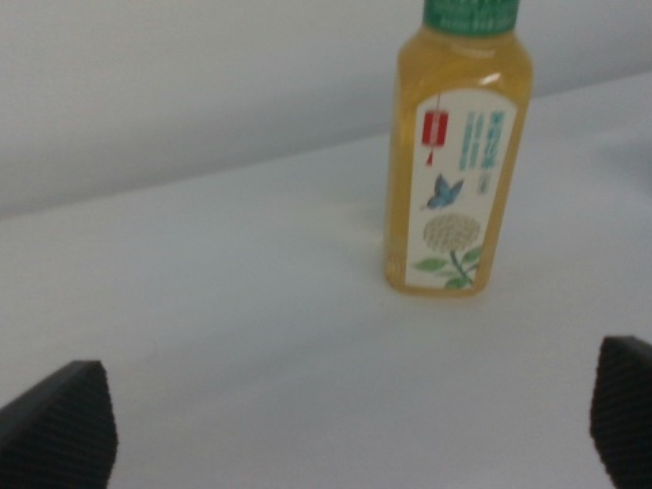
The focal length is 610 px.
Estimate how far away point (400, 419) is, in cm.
29.1
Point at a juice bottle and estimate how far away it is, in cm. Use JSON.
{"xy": [457, 162], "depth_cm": 28.8}
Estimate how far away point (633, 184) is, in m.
0.44
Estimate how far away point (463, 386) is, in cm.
30.6
